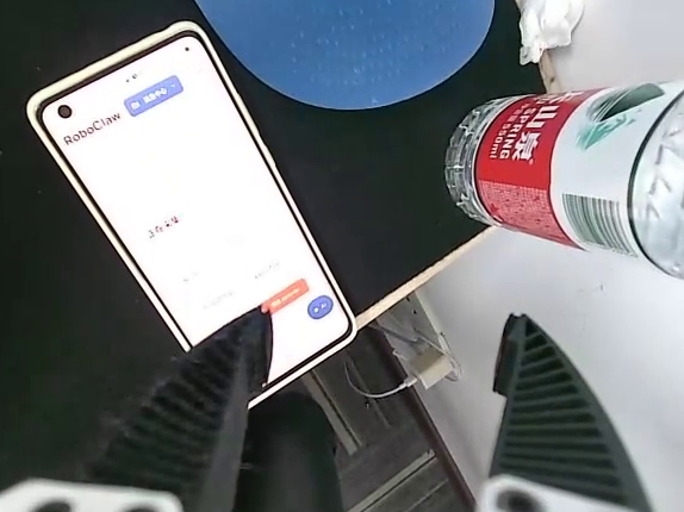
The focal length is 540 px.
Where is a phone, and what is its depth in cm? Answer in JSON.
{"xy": [190, 201], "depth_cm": 23.5}
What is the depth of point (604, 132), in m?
0.182
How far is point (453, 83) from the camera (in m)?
0.277
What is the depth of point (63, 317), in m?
0.233
